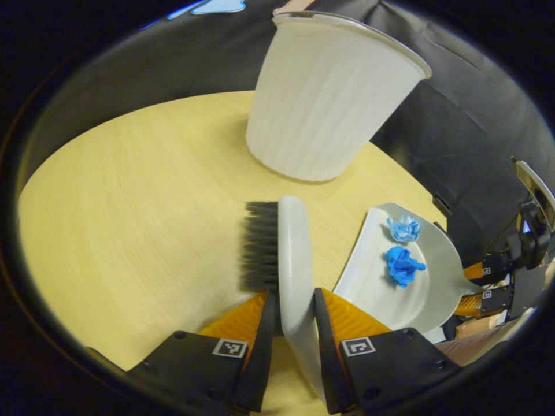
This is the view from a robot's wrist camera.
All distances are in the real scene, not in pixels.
How far do you reckon the point at (233,120) is from the point at (222,305)? Reply in plain English. -> It comes to 43.4 cm.
What's the distance between the point at (398,236) and the point at (339,81)? Reply in plain English. -> roughly 28.0 cm
Tell me how far into the scene the point at (238,322) sits, measured from the camera. Reply in plain English. -> I'd say 9.2 cm.
